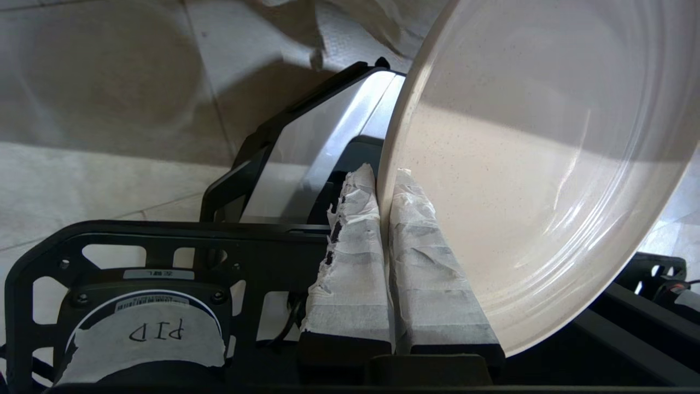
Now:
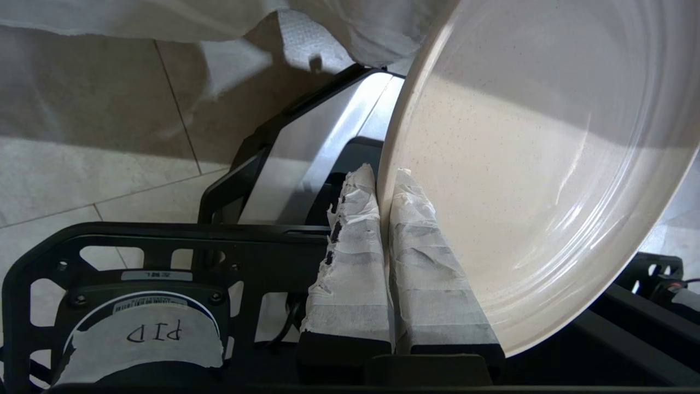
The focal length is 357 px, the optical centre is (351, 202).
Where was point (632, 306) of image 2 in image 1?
on the gripper
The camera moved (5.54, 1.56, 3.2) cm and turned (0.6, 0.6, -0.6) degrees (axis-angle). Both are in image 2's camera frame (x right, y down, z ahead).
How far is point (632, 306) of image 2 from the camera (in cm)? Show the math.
Match in image 1: it moves with the camera, so can't triangulate
Depth by eye: about 31.3 cm
